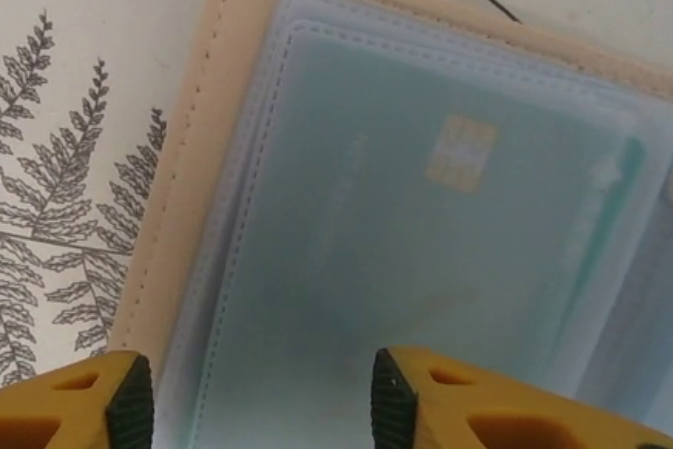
(1) In which direction, left or right, would the pale teal plastic card seen at (445, 250) need to slide to be horizontally centred in this wrist-camera image?
Solution: left
(2) For the small flat folding card holder seen at (243, 250), the stationary target, which direction must the pale teal plastic card seen at (445, 250) be moved horizontally in the image?
Solution: left
(3) Looking at this image, if the gripper moves 4 cm forward, will the fingertips travel beyond the small flat folding card holder seen at (243, 250)?
Solution: Yes.
